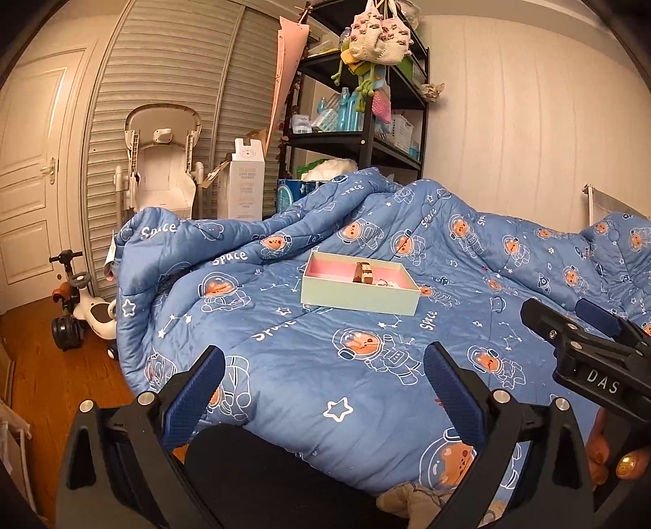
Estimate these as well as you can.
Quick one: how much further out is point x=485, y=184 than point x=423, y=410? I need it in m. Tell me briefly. Around 1.049 metres deeper.
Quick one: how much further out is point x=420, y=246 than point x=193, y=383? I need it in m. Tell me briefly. Around 0.560 metres deeper.
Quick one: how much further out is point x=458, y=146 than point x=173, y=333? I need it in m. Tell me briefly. Around 0.997 metres deeper.
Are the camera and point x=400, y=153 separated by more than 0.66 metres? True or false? True.
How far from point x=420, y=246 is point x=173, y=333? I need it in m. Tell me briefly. Close to 0.602 metres.
